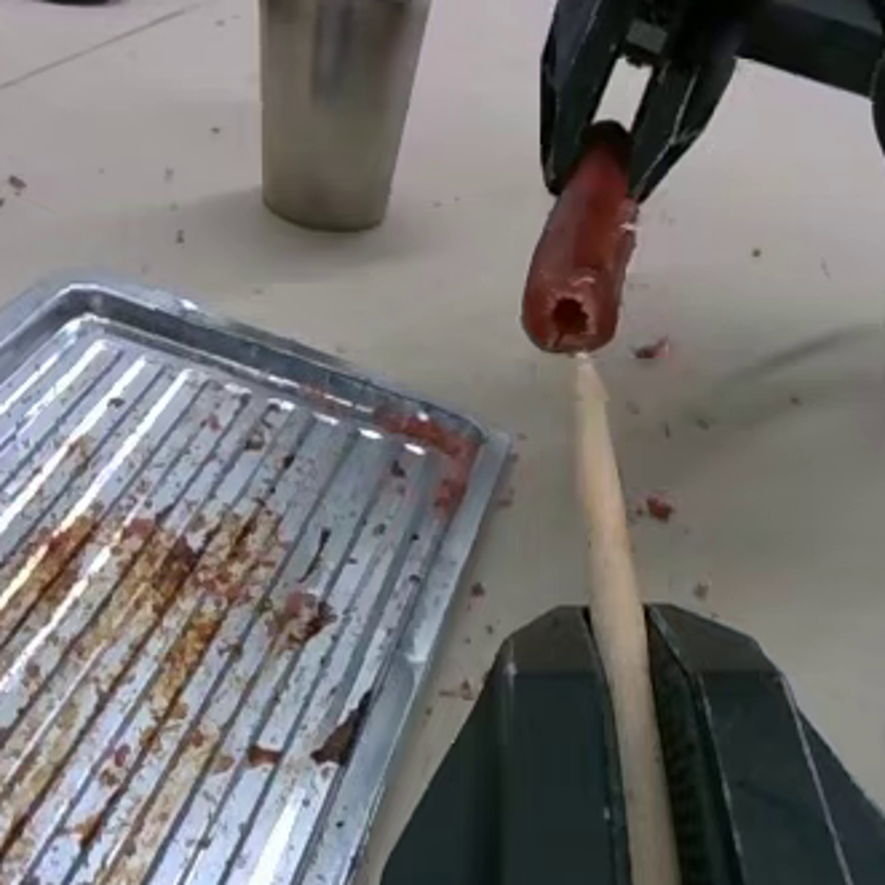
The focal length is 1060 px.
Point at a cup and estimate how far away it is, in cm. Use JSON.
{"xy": [332, 78], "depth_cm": 36.8}
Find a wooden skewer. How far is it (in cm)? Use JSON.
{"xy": [608, 533], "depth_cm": 11.9}
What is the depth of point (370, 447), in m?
0.303
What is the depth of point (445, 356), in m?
0.356
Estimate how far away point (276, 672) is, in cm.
23.6
